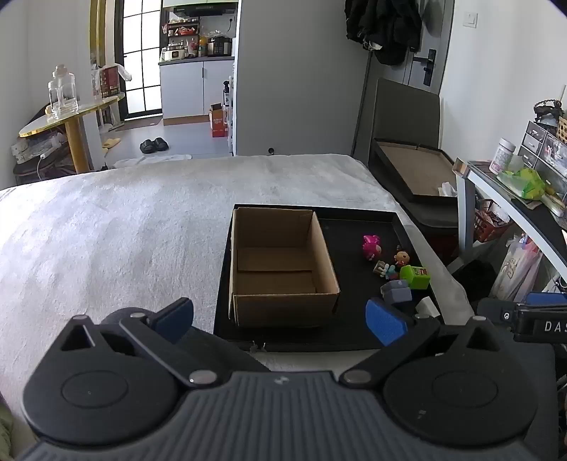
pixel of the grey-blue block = (396, 290)
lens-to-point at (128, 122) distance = 2.688 metres
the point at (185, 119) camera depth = 2.587 metres
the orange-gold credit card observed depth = can't see any orange-gold credit card
